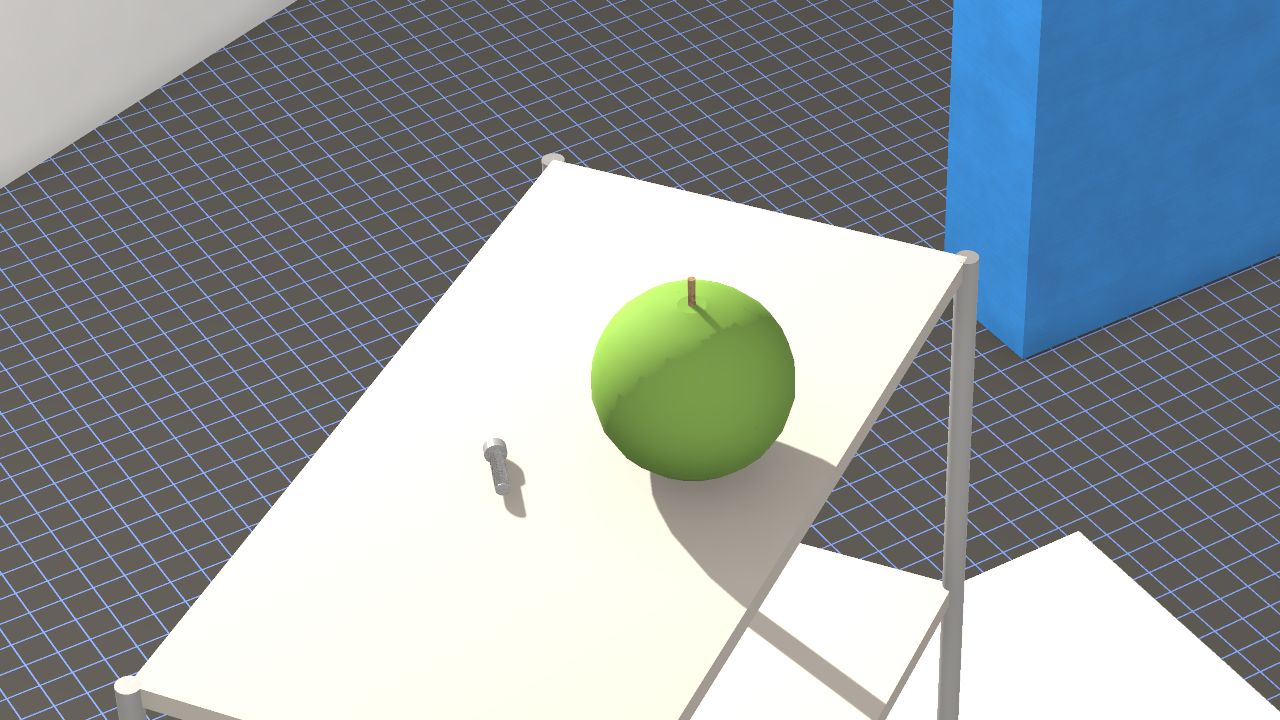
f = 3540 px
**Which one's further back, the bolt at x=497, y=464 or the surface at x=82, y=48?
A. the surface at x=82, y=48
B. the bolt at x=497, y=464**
A. the surface at x=82, y=48

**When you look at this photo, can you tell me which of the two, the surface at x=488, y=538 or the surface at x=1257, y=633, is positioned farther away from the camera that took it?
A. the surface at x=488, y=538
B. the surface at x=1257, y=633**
B. the surface at x=1257, y=633

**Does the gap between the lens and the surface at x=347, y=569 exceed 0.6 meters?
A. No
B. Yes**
B. Yes

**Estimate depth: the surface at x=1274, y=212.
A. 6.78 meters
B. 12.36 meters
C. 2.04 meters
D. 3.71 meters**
D. 3.71 meters

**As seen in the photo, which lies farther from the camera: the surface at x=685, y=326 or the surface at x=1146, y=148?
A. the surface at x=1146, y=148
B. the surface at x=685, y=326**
A. the surface at x=1146, y=148

